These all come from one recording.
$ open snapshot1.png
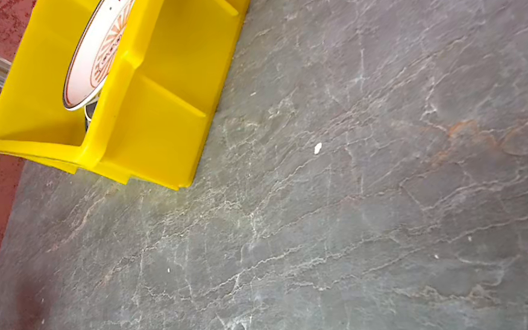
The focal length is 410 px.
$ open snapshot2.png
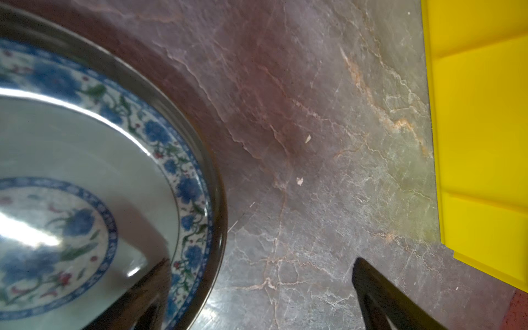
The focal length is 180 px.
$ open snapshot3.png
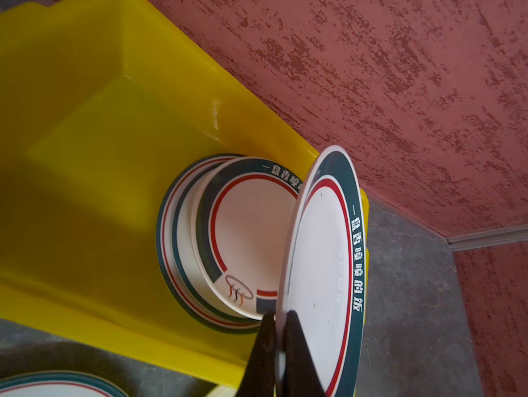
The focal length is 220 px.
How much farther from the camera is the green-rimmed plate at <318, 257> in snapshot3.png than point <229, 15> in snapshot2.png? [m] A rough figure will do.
0.07 metres
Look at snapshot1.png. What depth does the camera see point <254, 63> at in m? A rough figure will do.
0.37 metres
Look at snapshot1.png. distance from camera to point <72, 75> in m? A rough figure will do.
0.46 metres
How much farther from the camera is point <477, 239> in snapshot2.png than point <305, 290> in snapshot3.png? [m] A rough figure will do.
0.07 metres
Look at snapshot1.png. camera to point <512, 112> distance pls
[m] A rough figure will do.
0.20 metres
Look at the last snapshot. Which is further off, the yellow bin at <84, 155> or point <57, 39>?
The yellow bin at <84, 155>
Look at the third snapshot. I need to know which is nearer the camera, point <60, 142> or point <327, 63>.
Point <60, 142>
